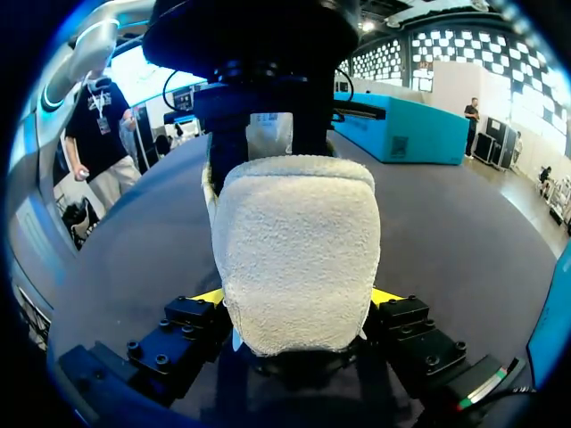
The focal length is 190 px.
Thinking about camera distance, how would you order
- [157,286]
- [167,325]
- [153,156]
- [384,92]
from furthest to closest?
[384,92] → [153,156] → [157,286] → [167,325]

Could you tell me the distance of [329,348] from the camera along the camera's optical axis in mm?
69

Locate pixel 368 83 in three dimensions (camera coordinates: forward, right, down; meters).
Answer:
(4.850, 2.422, -4.656)

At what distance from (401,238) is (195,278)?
8.49 inches

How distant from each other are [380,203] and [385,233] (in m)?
0.06

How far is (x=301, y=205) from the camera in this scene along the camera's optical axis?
0.219 feet

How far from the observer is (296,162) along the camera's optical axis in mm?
68

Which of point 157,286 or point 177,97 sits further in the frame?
point 177,97

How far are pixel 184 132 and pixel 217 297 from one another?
13.859 ft

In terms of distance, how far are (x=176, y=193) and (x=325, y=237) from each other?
33.2 cm

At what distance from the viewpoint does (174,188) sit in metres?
0.32

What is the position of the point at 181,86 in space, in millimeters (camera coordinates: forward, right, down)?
(1133, -1059, -1212)

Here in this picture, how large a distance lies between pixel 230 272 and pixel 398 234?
7.18 inches

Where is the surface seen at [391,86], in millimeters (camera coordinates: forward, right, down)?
(4507, 3097, -4439)

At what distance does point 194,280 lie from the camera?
5.98 inches

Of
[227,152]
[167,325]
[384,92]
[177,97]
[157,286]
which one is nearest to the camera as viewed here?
[167,325]

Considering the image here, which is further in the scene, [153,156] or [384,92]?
[384,92]

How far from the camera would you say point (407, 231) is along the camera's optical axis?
0.19m

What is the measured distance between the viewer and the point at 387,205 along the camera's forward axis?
0.23m

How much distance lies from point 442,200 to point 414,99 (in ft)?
22.24

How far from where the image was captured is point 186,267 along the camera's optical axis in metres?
0.16

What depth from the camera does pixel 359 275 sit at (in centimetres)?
7.1

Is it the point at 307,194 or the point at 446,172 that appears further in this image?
the point at 446,172
